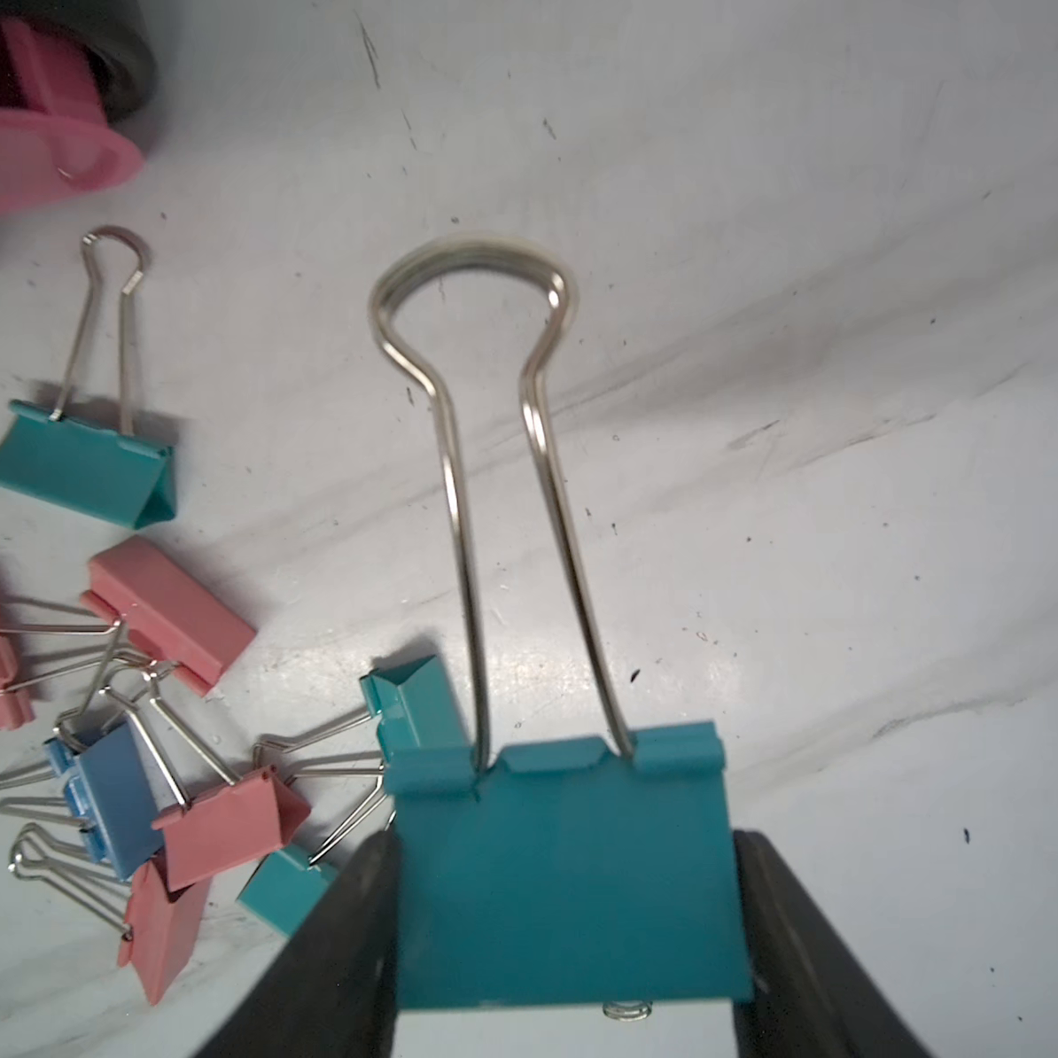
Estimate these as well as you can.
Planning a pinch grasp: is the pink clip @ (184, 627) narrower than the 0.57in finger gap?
No.
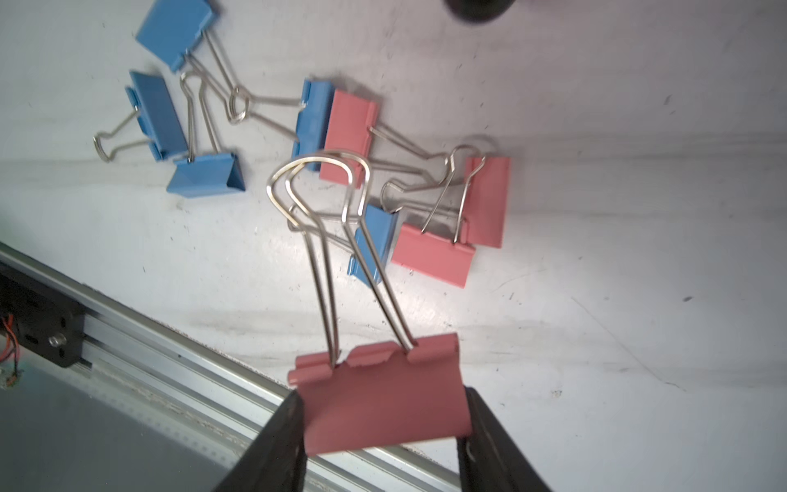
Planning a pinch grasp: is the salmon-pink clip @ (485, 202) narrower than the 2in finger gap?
Yes.
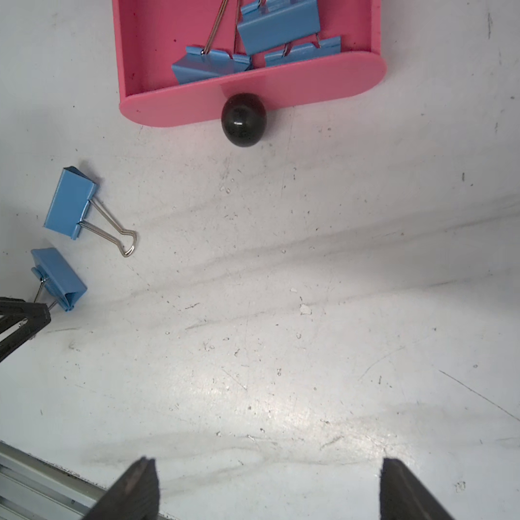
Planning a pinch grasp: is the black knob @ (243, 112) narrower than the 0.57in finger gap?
No.
